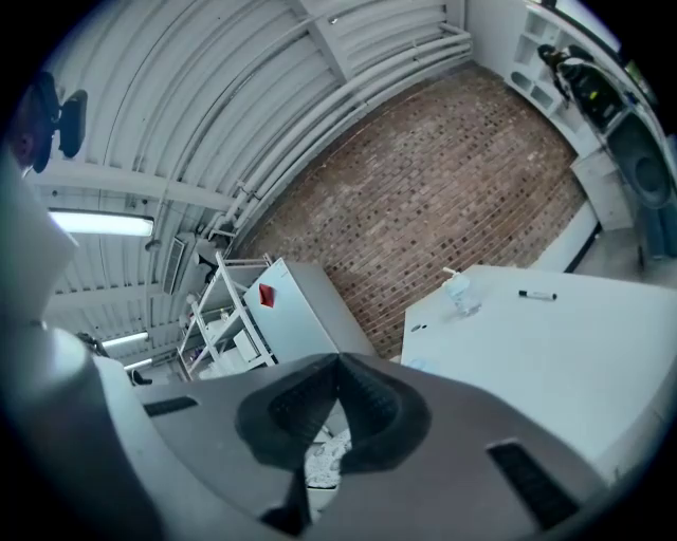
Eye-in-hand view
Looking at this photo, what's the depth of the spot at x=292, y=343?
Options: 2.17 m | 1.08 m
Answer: 1.08 m
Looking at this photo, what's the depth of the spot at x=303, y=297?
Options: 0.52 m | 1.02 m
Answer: 1.02 m
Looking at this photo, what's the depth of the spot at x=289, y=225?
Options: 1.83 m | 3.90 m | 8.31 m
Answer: 1.83 m
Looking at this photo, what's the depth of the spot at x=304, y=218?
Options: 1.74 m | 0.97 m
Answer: 1.74 m
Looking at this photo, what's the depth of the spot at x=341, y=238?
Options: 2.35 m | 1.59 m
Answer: 1.59 m
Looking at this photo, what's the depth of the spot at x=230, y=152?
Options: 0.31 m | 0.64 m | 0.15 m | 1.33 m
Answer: 1.33 m
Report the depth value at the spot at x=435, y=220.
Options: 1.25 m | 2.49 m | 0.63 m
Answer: 1.25 m
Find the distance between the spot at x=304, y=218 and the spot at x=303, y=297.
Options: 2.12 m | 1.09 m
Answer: 1.09 m
